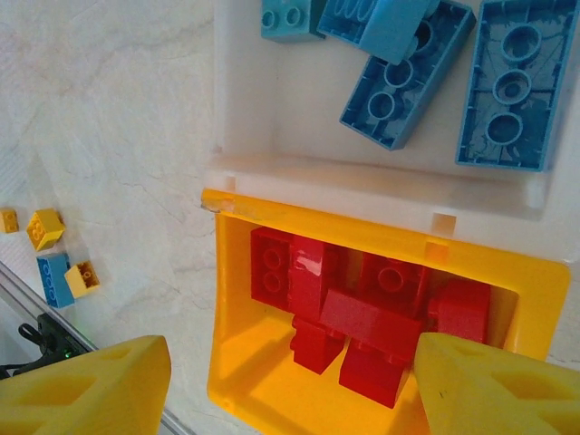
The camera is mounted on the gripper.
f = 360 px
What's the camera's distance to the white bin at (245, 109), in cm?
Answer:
20.7 centimeters
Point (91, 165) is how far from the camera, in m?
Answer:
0.365 meters
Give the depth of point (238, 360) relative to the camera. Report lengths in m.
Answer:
0.208 meters
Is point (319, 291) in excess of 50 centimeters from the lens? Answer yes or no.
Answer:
no
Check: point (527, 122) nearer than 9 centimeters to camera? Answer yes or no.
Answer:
no
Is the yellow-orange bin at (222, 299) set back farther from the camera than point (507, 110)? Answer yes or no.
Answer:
yes
